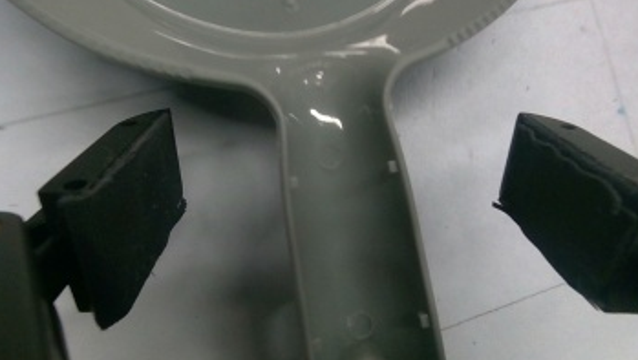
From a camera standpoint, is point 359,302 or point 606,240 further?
point 359,302

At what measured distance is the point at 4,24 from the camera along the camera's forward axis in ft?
0.35

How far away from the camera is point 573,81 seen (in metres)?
0.14

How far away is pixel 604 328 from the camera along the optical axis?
133 mm

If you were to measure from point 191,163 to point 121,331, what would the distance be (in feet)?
0.16

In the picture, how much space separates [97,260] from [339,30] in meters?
0.08

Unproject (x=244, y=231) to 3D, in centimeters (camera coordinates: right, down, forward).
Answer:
(-2.2, 1.5, 11.4)

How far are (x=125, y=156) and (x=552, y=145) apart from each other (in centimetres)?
8.6

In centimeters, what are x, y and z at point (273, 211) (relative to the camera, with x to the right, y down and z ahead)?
(-1.3, 0.9, 11.6)

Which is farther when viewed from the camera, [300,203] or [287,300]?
[287,300]

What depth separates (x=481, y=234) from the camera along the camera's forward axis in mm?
128

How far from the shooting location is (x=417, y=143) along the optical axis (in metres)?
0.13

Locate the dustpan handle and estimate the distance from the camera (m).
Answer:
[361,253], 0.091 m

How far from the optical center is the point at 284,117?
0.10 metres

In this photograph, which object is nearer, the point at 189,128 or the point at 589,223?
the point at 589,223

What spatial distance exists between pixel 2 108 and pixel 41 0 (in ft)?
0.14

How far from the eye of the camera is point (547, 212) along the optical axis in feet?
0.27

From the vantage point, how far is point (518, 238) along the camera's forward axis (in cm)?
13.0
